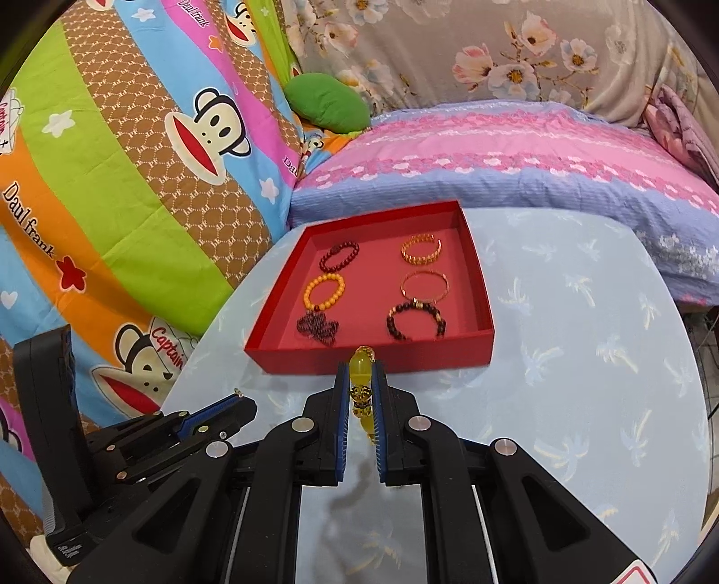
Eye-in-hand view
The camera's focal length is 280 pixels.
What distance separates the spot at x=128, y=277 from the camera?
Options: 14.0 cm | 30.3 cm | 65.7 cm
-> 30.3 cm
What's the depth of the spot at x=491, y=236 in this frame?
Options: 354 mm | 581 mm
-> 354 mm
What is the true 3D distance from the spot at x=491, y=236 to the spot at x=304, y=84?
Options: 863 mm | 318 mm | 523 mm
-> 863 mm
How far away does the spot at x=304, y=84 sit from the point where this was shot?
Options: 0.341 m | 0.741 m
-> 0.741 m
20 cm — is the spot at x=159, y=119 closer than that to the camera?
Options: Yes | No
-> No
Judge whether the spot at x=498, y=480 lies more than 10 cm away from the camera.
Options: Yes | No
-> No
